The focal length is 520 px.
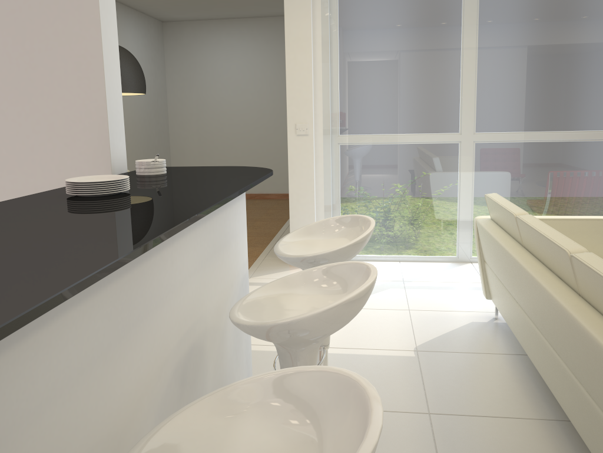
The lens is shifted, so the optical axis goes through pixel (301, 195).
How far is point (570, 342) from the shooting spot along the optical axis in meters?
1.96

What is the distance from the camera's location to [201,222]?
175 cm

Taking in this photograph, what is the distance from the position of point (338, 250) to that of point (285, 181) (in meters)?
7.40

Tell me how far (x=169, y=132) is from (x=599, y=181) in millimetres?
7083

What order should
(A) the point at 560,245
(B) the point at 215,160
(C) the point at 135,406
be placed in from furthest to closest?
(B) the point at 215,160, (A) the point at 560,245, (C) the point at 135,406

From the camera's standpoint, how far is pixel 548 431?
2410 millimetres

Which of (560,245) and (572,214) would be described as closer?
(560,245)

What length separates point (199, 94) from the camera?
9394 millimetres

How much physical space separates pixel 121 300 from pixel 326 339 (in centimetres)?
129

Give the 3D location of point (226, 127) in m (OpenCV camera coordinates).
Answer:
(-1.36, -1.24, 9.42)

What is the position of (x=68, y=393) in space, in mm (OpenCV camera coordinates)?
(-439, 373, 983)

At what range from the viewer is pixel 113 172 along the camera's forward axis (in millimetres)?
2436

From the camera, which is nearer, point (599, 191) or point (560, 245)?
point (560, 245)

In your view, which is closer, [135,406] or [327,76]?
[135,406]

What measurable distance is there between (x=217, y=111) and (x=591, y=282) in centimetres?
815

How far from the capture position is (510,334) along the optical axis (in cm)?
347

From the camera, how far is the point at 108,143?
2.40m

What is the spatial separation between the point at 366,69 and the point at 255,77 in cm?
451

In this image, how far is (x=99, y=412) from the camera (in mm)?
1095

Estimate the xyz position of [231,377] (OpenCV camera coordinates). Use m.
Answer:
(-0.29, 0.74, 2.12)

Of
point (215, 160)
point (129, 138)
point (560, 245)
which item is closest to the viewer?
point (560, 245)

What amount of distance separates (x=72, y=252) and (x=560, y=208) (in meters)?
4.94

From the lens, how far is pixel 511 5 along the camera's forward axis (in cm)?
478
